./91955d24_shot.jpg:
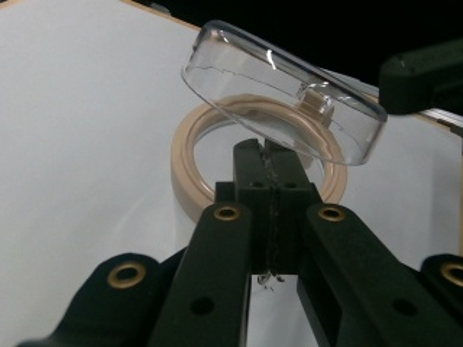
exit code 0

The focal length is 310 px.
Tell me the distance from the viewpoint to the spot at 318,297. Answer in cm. 7.6 centimetres
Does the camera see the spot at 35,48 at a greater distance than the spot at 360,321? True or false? true
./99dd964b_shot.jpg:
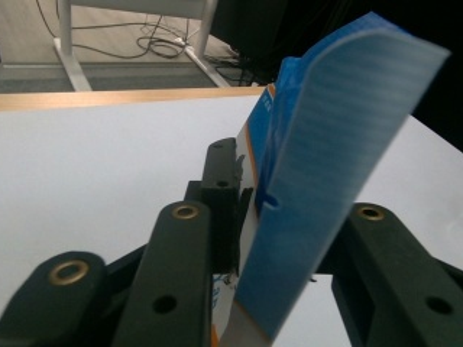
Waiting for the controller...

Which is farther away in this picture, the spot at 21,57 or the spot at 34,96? the spot at 21,57
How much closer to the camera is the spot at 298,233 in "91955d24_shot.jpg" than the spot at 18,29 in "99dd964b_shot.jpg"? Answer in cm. 151.9 centimetres
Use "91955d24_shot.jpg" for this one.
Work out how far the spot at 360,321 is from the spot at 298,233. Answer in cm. 3.6 centimetres
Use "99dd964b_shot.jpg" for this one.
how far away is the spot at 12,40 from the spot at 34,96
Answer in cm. 155.6 centimetres
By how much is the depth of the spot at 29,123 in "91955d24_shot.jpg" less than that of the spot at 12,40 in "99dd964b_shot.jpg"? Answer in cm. 124.9 centimetres
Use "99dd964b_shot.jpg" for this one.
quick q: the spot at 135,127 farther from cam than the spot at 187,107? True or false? false
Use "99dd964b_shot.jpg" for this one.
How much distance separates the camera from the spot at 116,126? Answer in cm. 30.6 centimetres
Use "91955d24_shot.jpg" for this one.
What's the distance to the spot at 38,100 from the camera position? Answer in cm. 27.9 centimetres
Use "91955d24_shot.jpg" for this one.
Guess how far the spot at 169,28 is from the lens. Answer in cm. 37.6 centimetres
